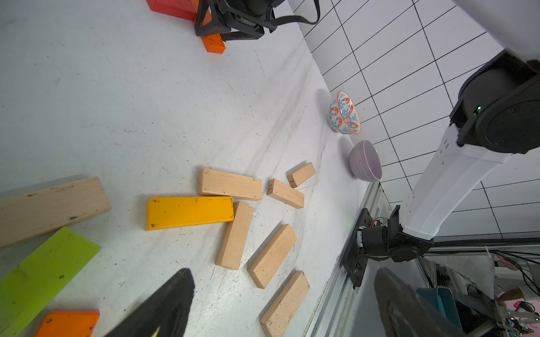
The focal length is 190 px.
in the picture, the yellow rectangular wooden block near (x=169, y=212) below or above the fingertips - above
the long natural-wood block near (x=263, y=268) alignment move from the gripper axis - left 0.8 in and down 5.3 in
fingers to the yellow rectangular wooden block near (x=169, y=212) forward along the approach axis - 3.6 in
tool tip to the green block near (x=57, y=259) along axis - 1.2 in
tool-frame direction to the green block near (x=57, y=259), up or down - down
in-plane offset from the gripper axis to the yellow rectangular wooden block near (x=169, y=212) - left 4.4 in and down 1.4 in
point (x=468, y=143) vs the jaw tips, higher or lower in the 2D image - higher
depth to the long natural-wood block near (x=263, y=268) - 9.9 in
